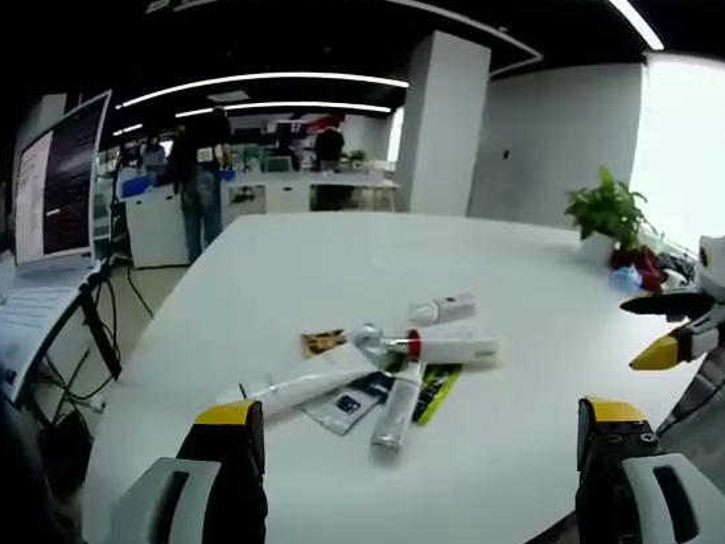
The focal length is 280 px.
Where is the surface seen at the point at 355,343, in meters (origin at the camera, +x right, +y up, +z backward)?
(-0.010, -0.097, -0.373)

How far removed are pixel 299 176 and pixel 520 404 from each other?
2.814 m

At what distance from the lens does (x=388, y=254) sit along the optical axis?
711mm

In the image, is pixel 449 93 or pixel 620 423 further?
pixel 449 93

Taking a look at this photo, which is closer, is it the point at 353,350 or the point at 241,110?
the point at 353,350

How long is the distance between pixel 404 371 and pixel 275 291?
1.018ft

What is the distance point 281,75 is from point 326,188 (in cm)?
252.3

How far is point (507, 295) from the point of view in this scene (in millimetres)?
527

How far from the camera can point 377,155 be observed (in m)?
5.932

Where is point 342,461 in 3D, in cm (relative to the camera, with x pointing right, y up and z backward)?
(-2.6, -17.0, -21.3)

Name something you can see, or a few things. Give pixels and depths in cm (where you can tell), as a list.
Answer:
- monitor [54, 184]
- tubes [420, 349]: 32.1 cm
- desk [490, 276]: 61.3 cm

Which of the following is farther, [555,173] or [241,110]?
[241,110]

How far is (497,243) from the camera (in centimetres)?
89.0

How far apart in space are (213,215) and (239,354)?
6.935ft

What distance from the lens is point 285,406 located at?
0.842 feet

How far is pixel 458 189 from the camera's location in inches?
110.54

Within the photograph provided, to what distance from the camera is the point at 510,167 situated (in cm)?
279.6

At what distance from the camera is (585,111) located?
5.525ft
